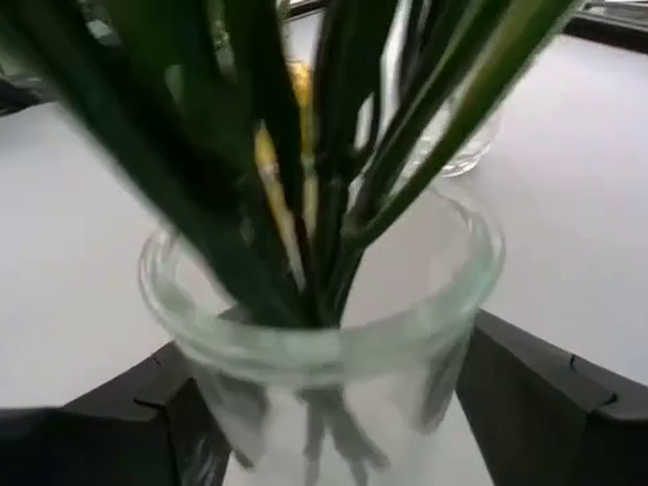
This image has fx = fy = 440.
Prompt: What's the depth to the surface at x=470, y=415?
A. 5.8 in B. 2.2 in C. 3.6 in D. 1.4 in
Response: C

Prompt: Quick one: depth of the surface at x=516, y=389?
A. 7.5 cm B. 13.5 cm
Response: A

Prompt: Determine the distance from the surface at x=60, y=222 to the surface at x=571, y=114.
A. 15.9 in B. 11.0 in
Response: A

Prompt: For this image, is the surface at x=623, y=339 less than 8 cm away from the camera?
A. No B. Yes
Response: A

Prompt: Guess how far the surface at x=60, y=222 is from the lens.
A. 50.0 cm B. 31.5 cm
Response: B

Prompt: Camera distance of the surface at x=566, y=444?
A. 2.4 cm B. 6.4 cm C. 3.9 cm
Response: B

